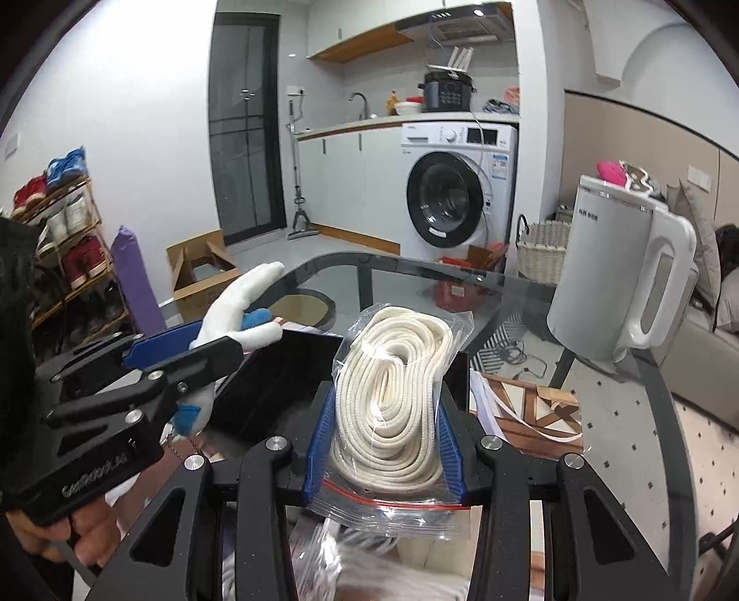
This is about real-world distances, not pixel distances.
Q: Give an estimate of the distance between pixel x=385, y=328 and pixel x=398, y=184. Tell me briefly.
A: About 1.61 metres apart.
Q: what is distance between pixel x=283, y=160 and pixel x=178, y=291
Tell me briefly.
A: Roughly 1.56 metres in a straight line.
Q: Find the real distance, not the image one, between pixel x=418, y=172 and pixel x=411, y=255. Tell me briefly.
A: I get 0.51 metres.
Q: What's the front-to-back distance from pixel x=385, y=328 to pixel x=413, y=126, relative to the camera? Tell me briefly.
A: My estimate is 1.08 metres.
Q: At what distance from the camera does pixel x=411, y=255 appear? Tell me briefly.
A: Pixel x=411, y=255 sits about 1.64 metres away.
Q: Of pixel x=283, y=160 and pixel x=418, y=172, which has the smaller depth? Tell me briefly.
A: Should be pixel x=418, y=172.
